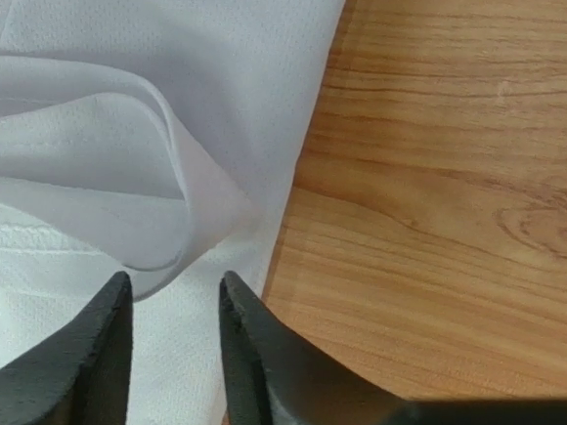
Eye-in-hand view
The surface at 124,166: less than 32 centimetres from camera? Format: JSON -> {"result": true}
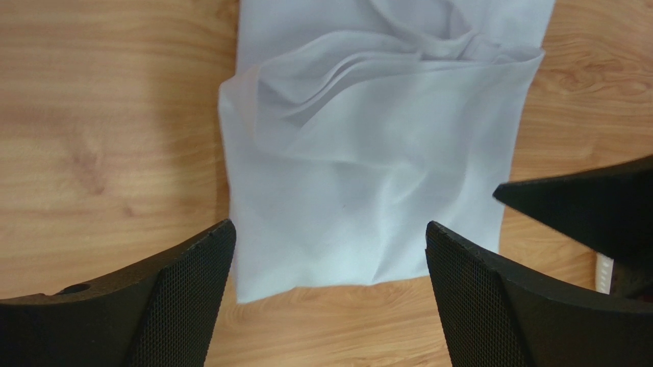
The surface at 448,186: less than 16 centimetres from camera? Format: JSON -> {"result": false}
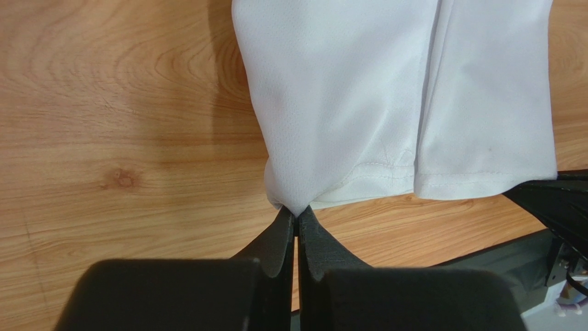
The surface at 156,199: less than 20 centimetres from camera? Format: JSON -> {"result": true}
